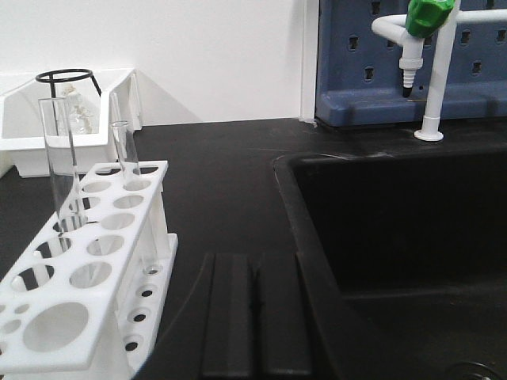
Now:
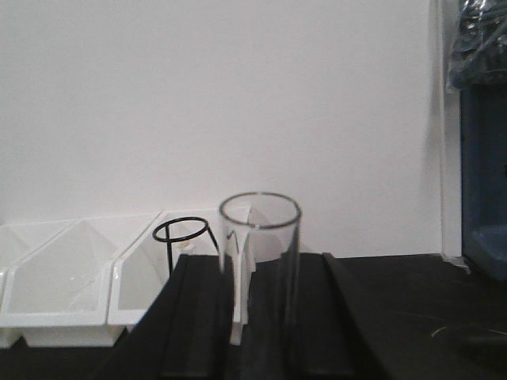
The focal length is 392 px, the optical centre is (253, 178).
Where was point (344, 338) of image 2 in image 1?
on the gripper
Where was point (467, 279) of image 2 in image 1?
[314, 130]
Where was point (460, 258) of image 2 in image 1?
[312, 119]
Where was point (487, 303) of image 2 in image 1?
[323, 142]
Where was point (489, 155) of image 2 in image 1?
[338, 28]
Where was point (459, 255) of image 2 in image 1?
[312, 117]
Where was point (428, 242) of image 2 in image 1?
[290, 108]
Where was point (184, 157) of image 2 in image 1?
[67, 13]
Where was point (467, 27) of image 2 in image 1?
out of view
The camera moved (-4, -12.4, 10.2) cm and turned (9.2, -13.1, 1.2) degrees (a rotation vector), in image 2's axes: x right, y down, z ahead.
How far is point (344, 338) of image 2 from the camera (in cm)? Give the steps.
Match in image 1: it moves with the camera, so can't triangulate
Estimated depth ≈ 8.1 cm
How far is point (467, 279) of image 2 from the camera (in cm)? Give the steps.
Match in image 1: (314, 130)
Lens distortion: small
Corrected for the turn = (314, 130) rotated by (-9.2, 13.1, -1.2) degrees = (410, 190)
Shift in y = 190 − 279 = -89 px
Pixels from centre = 190 − 178 = 12 px
Depth = (focal length × move down − pixels from centre × move ahead) ÷ shift = (392 × (-12.4) − 12 × 10.2) ÷ (-89) = (-4860.8 − 122.4) ÷ (-89) = -4983.2 ÷ (-89) = 56.0 cm
